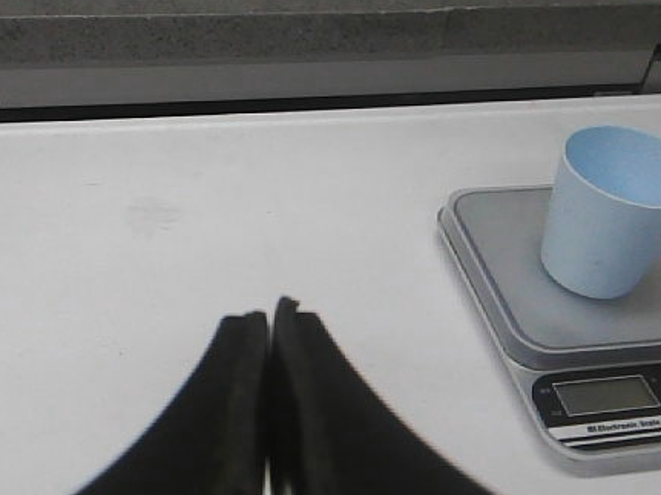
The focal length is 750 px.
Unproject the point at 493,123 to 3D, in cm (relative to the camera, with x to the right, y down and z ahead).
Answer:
(14.3, -11.0, 67.2)

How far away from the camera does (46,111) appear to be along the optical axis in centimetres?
61.5

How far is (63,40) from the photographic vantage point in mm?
562

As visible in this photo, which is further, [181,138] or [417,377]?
[181,138]

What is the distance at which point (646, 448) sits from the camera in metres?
0.42

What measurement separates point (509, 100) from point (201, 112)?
0.947 ft

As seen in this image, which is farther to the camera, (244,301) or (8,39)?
(8,39)

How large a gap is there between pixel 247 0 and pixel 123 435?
361 millimetres

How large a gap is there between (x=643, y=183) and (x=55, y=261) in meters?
0.37

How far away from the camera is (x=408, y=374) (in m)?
0.46

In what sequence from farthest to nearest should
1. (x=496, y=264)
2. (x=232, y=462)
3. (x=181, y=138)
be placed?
1. (x=181, y=138)
2. (x=496, y=264)
3. (x=232, y=462)

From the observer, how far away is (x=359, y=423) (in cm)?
8.6

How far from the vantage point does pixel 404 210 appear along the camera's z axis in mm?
569

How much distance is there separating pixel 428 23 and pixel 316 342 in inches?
21.74

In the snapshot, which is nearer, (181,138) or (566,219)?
(566,219)

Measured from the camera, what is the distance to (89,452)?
39.4cm

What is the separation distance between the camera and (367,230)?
549 millimetres

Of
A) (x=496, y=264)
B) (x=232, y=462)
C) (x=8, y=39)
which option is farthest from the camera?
(x=8, y=39)

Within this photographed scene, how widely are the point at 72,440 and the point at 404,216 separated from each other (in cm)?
28.2

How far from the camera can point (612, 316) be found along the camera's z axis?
0.46m

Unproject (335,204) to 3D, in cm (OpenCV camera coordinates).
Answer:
(0.3, -3.2, 56.8)

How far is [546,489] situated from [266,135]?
34.8 cm

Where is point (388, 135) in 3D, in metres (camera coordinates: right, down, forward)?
(0.050, -0.096, 0.643)
